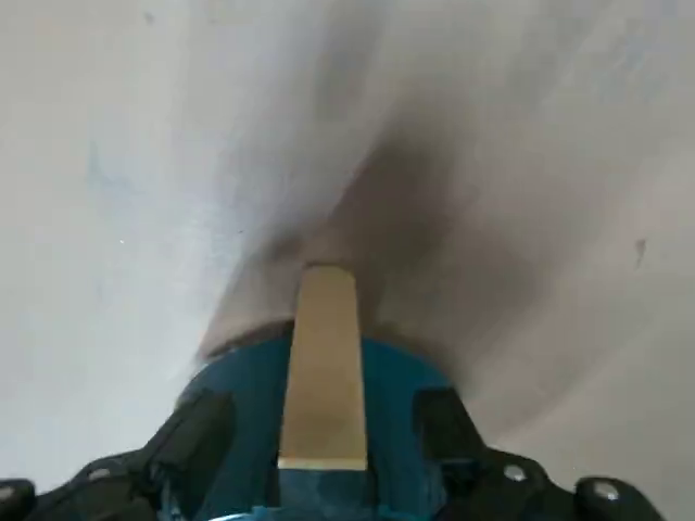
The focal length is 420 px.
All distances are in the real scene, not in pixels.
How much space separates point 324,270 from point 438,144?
0.319ft

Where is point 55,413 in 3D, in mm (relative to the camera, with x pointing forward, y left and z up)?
(353, 250, -126)

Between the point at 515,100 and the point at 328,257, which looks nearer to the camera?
the point at 515,100

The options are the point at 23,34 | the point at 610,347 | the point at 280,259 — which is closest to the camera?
the point at 23,34

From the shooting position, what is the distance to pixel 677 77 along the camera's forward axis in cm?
19.1

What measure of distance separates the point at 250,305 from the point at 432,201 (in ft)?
0.445

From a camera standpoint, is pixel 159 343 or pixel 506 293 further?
pixel 159 343

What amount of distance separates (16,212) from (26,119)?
0.197 feet

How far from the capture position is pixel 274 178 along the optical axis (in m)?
0.223

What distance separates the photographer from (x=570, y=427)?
35.9 centimetres

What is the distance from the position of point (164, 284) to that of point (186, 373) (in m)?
0.088

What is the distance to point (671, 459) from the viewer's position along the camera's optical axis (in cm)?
38.9

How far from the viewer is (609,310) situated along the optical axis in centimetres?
27.8

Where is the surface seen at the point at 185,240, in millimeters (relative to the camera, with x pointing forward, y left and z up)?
(247, 98, 15)

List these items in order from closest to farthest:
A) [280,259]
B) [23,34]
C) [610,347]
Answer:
[23,34]
[280,259]
[610,347]

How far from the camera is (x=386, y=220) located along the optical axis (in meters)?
0.238

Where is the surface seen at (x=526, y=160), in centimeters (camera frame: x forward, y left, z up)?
(21.5, -9.0, 5.4)

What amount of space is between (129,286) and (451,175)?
20.9cm

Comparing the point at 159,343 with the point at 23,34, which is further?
the point at 159,343

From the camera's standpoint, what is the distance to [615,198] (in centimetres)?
22.8

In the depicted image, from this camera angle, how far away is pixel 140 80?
19.4cm

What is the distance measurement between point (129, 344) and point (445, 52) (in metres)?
0.278

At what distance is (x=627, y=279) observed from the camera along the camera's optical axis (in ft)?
0.859
